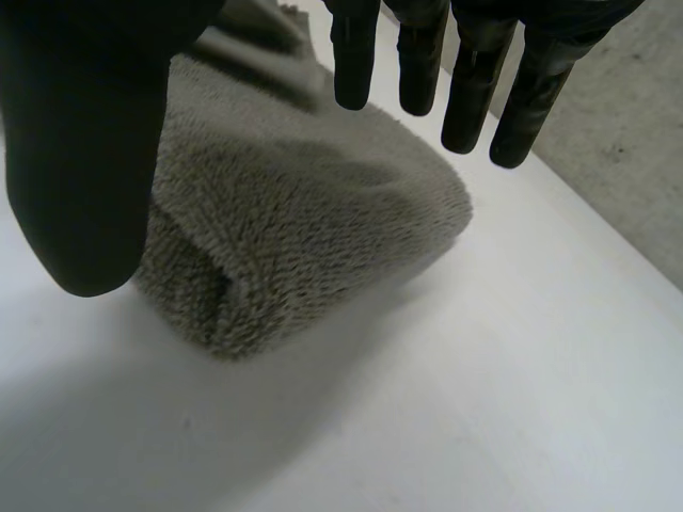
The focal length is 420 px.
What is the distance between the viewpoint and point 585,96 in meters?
0.586

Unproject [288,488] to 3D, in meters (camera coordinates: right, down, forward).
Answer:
(-0.014, 0.069, 0.122)

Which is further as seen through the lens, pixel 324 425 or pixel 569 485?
pixel 569 485

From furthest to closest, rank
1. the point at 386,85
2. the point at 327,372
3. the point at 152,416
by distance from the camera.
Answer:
the point at 386,85
the point at 327,372
the point at 152,416

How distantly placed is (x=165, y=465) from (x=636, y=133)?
0.666m

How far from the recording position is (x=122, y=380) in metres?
0.120

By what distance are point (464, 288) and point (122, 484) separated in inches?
7.78

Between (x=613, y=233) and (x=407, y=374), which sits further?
(x=613, y=233)

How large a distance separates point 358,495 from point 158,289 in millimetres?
93

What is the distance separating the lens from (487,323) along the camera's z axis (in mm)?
236

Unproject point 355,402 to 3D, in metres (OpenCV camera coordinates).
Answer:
(0.007, 0.055, 0.154)

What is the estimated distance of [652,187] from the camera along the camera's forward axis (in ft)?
1.827

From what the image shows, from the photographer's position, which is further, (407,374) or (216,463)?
(407,374)

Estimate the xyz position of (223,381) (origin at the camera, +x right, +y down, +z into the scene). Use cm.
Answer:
(-3.6, 4.1, 13.4)

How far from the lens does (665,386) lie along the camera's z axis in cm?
30.3

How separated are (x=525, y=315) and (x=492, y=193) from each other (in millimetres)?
166

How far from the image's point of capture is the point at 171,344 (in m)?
0.135

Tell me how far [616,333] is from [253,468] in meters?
0.315

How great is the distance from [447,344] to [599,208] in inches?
20.54

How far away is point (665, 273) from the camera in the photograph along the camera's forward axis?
0.566 m

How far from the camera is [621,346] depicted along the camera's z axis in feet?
1.018

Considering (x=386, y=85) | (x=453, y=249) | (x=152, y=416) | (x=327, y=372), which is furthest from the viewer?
(x=386, y=85)

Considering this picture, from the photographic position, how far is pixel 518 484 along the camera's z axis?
168 millimetres
